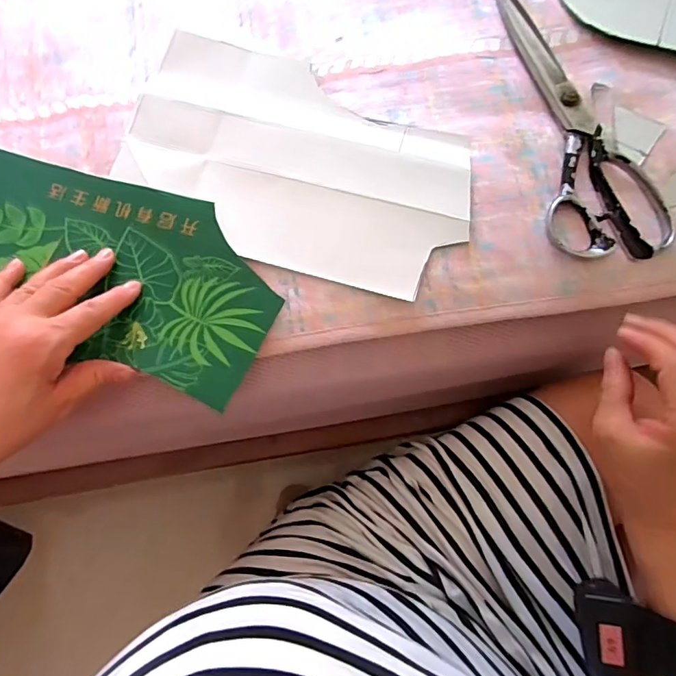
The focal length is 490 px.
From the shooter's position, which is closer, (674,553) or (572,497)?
(674,553)

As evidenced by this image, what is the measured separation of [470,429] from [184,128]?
352 mm

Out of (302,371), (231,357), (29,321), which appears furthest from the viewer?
(302,371)

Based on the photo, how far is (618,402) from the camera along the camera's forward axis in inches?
13.28

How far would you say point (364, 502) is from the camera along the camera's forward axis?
426mm

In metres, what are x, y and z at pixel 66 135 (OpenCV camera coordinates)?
(-0.225, -0.167, 0.394)

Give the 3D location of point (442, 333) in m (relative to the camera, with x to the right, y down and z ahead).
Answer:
(0.078, -0.004, 0.367)

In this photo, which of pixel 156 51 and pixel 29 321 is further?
pixel 156 51

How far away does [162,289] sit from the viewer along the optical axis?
36.2 centimetres

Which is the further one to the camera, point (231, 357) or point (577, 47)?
point (577, 47)

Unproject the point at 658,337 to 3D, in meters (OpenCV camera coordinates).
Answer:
(0.210, -0.001, 0.326)

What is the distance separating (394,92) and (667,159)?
0.732 ft

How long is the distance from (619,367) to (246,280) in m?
0.272

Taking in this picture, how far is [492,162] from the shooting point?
386 mm

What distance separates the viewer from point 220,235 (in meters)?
0.366

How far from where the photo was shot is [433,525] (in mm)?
394

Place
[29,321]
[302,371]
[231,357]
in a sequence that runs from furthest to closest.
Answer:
[302,371]
[231,357]
[29,321]

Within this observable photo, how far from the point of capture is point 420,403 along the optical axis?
497 mm

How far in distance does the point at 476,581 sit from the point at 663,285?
0.267 m

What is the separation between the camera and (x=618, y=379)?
34.2 centimetres

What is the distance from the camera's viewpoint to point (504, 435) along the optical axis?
40.9cm

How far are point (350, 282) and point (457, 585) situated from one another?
0.248 meters

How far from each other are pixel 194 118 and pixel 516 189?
26.5 centimetres
